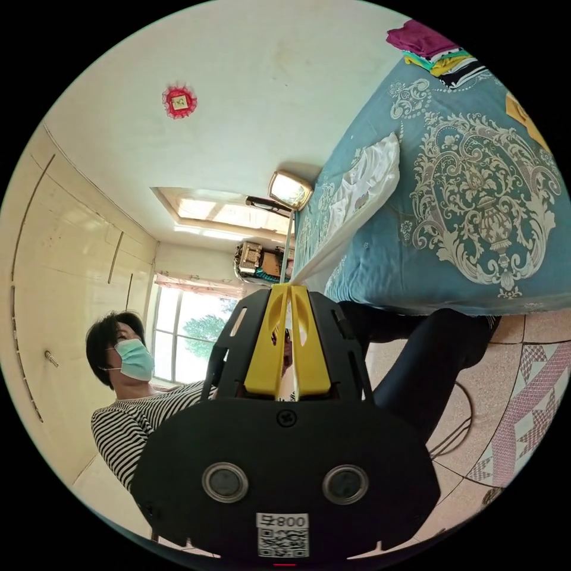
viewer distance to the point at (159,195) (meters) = 1.72
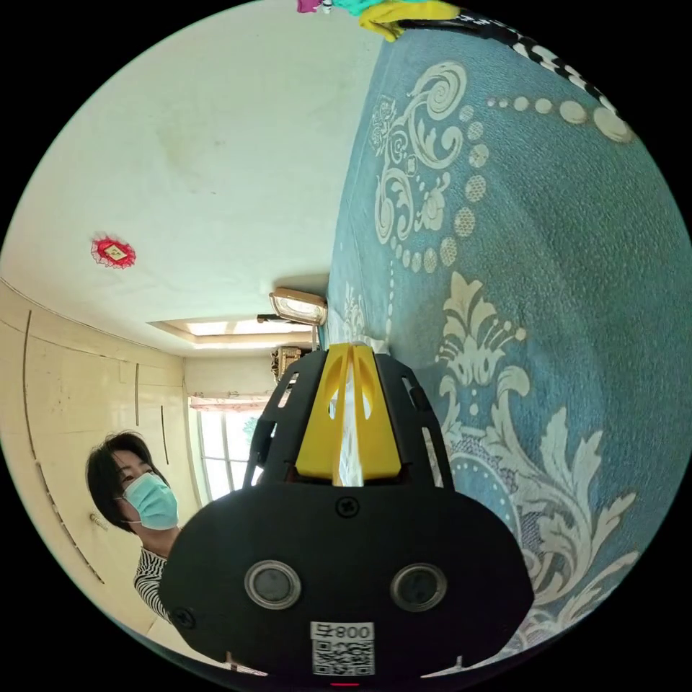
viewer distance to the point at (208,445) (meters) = 3.62
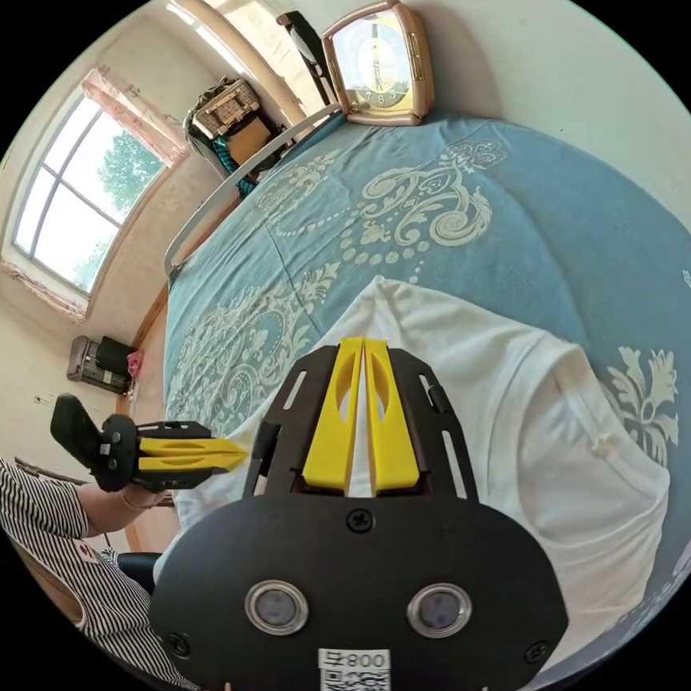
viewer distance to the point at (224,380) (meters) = 0.38
